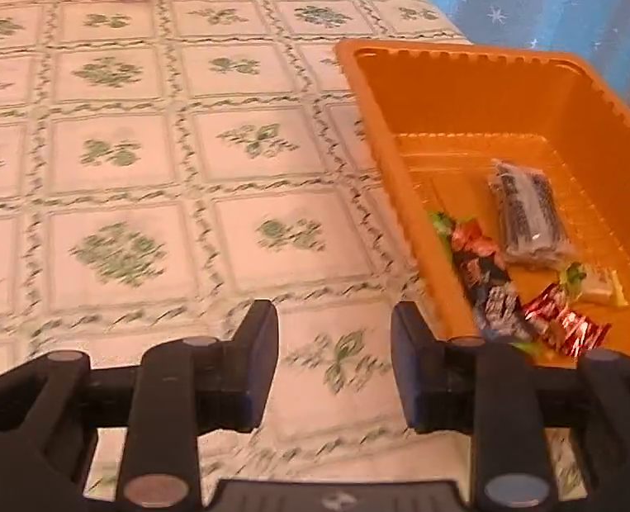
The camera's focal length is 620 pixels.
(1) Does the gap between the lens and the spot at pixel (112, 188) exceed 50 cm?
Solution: no
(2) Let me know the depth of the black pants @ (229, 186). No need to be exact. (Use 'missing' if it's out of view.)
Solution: missing
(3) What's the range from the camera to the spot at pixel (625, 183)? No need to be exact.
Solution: 40 cm
